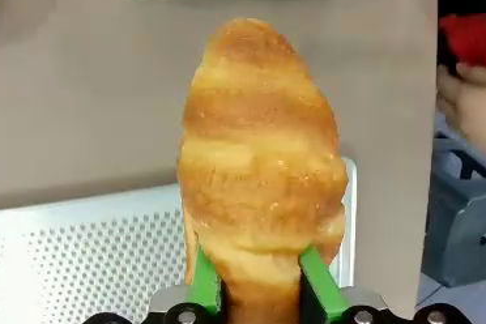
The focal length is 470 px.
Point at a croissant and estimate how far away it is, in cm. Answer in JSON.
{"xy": [261, 170], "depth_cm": 12.1}
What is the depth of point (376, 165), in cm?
39.3
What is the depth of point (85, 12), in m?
0.299
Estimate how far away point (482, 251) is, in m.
1.124
